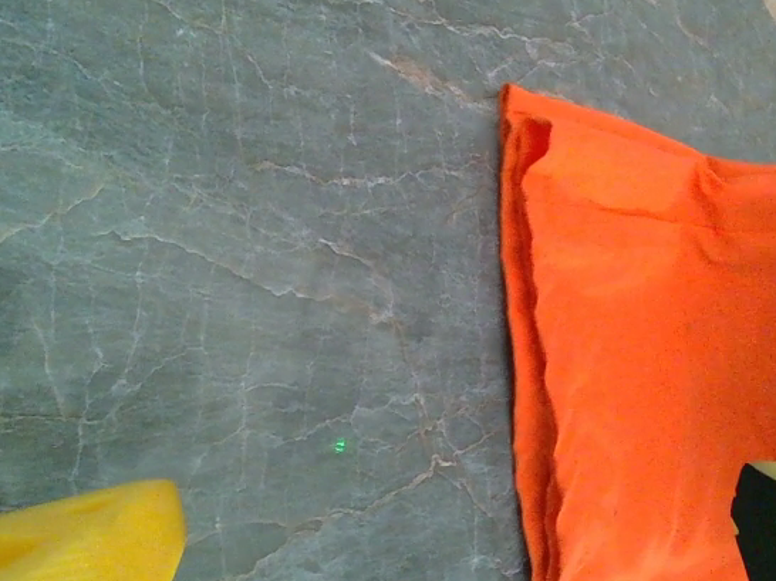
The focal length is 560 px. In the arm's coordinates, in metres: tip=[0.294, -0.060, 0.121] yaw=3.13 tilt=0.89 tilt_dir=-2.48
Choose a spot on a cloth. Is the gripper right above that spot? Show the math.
Cloth: pixel (708, 308)
Where the gripper would land: (212, 413)
Offset right in the image ~ 0.290 m
Offset up in the image ~ 0.031 m
Image right, in the arm's axes = (cos(yaw), sin(yaw)) = (cos(3.13), sin(3.13)) = (-1.000, 0.012)
Image up, in the arm's axes = (-sin(yaw), cos(yaw)) = (-0.012, -1.000)
Move = offset right * image right + offset up * image up = 0.290 * (-1.000, 0.012) + 0.031 * (-0.012, -1.000) = (-0.290, -0.028) m
Goal = tip + move = (0.294, -0.060) + (-0.290, -0.028) = (0.004, -0.088) m
Length of the move = sqrt((-0.290)**2 + (-0.028)**2) = 0.291 m
Lined up (within 0.02 m)? 0.291 >= 0.02, so no
